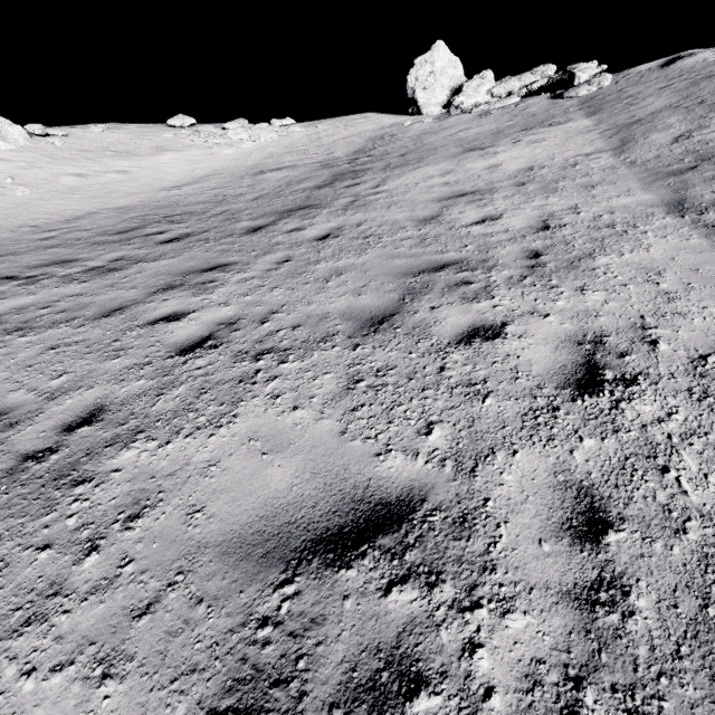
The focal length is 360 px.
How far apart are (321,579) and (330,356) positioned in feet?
6.94

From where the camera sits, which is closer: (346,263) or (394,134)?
(346,263)

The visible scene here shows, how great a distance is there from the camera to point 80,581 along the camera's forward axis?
2.11 meters

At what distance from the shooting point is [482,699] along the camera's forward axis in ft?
4.99

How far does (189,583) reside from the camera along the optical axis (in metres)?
2.04

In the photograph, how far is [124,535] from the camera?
2328 millimetres

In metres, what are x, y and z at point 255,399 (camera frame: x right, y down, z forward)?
(-0.94, 0.38, 3.28)

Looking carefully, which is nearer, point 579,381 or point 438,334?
point 579,381

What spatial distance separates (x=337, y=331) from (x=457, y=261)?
2428 millimetres

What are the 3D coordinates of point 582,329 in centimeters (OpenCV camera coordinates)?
(225, -29, 358)

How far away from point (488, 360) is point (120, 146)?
76.3 ft

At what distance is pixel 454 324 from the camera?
391 centimetres

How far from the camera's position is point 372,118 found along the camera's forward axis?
69.7 ft

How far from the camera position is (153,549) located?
7.32 feet

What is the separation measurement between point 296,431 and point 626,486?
2273mm

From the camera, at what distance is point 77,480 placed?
9.00 feet

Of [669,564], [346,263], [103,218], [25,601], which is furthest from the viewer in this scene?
[103,218]

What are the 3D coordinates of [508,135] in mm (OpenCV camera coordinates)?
(5051, -7400, 11930)

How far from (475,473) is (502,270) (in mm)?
3389

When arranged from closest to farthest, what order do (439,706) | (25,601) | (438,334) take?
1. (439,706)
2. (25,601)
3. (438,334)

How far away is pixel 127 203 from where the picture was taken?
43.6 feet

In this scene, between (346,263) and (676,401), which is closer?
(676,401)

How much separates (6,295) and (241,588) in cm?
762
